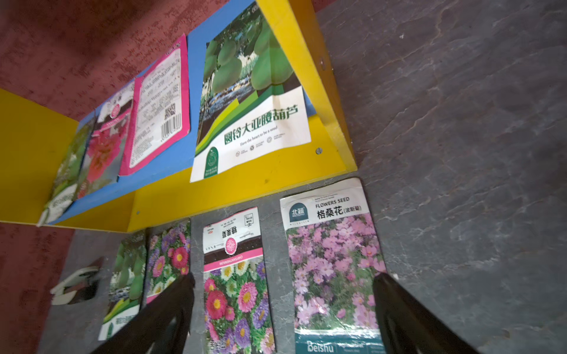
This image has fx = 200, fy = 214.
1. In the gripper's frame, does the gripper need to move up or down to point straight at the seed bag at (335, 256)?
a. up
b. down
b.
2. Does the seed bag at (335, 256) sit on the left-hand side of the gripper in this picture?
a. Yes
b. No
b.
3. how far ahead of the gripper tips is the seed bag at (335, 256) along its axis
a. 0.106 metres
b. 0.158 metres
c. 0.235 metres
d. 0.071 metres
a.
